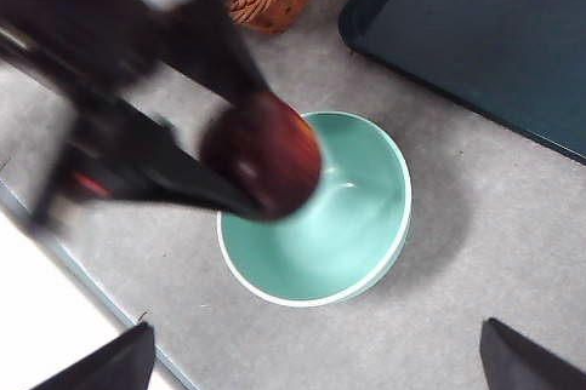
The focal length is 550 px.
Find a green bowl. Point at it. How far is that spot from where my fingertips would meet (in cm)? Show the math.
Where the fingertips would meet: at (322, 337), depth ≈ 12.3 cm
Green bowl: at (325, 253), depth ≈ 35.7 cm
Forward = object depth − fingertip depth = 35.7 − 12.3 = 23.4 cm
Right of the fingertips ≈ 0.4 cm
Down from the fingertips ≈ 0.1 cm
Total distance = √(forward² + right² + down²) = √(23.4² + 0.4² + 0.1²) = 23.4 cm
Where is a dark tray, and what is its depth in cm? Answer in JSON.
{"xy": [548, 23], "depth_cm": 36.0}
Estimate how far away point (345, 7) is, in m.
0.42
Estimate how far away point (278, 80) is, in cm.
42.6
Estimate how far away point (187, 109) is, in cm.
44.8
